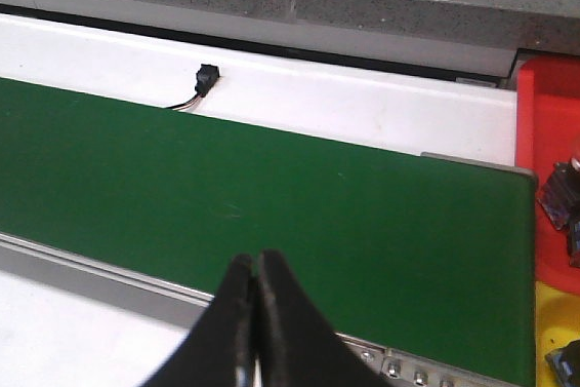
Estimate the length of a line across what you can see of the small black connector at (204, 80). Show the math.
Physical size ≈ 3.8 cm
Endpoints: (197, 94), (213, 65)
Apparent size = √((213 - 197)² + (94 - 65)²) = 33 px
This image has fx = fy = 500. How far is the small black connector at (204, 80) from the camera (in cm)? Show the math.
Depth = focal length · physical size / apparent size = 500 · 3.8 / 33 = 57.6 cm
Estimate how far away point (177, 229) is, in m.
0.352
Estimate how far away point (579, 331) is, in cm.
34.4
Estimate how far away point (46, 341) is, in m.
0.380
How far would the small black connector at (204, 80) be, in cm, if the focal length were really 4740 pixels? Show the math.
Depth = focal length · physical size / apparent size = 4740 · 3.8 / 33 = 545.8 cm
